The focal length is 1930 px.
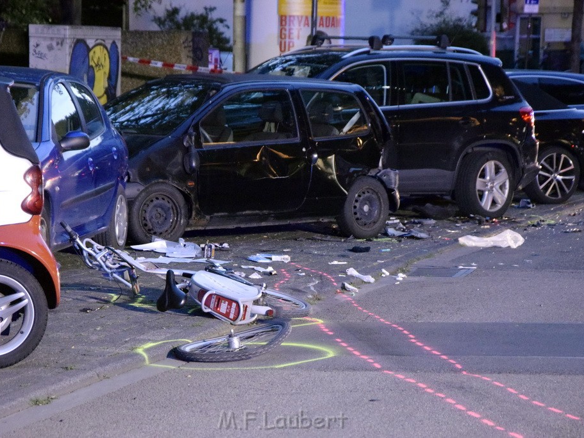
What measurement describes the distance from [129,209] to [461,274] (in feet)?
10.7

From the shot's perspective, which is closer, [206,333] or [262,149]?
[206,333]

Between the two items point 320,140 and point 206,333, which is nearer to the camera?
point 206,333

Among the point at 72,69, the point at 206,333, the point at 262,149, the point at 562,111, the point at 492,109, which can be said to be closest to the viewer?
the point at 206,333

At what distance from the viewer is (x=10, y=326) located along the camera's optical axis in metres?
12.6

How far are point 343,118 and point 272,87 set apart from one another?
132 cm

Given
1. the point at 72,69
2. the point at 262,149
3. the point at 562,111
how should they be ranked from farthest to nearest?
1. the point at 72,69
2. the point at 562,111
3. the point at 262,149

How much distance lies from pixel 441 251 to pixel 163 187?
11.0 feet

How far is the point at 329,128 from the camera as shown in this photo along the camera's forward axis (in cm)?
2060

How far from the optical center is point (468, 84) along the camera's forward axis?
78.9 feet

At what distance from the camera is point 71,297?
578 inches

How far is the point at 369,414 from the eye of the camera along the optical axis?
33.0 ft

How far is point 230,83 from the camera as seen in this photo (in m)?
19.4

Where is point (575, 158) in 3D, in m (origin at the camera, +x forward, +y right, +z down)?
(28.34, 4.18, -0.89)

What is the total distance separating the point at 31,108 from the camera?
14.7 meters

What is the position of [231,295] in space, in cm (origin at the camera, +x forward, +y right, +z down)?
(1346, -42, 53)

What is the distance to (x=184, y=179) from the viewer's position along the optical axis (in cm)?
1881

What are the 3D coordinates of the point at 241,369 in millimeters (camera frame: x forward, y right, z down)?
(11663, -303, 909)

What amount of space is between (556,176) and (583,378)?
1677 cm

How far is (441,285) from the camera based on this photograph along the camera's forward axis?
17.0 metres

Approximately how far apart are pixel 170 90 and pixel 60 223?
20.6 ft

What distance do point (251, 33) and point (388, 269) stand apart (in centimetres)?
1990

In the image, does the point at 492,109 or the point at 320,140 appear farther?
the point at 492,109
